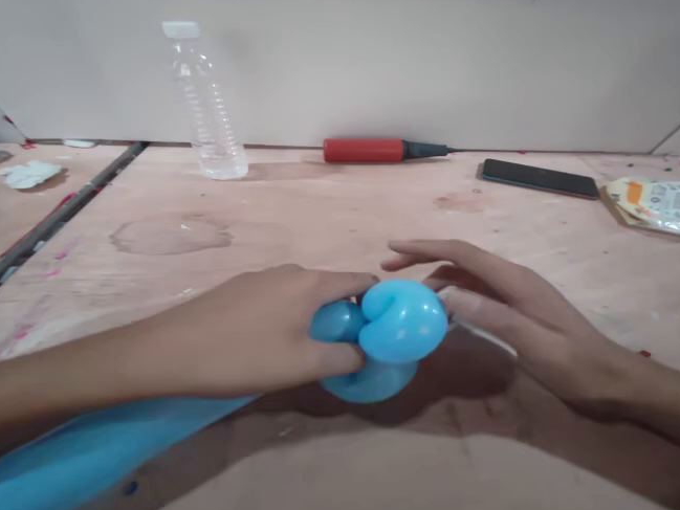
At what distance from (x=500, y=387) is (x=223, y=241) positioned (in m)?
0.295

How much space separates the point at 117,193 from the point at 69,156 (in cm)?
16.7

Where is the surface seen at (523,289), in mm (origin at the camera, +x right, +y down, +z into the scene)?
(104, 25, 194)

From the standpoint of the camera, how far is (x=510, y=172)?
1.684ft

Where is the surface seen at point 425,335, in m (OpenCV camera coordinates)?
(0.045, 0.055, 0.183)

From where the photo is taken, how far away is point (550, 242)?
0.390m

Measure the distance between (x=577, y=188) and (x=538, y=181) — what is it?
0.182 ft

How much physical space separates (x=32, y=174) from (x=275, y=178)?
0.306 meters

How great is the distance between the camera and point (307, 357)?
167mm

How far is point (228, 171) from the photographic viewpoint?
1.488 ft

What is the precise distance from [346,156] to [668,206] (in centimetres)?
45.4

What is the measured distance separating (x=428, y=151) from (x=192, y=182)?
352 mm

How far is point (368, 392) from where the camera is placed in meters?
0.215

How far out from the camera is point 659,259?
380mm

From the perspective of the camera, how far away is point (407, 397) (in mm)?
245

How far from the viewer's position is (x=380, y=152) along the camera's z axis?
0.493 m

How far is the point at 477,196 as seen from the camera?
0.456 metres

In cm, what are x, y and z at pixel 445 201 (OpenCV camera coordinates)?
(14.1, -9.7, 44.2)
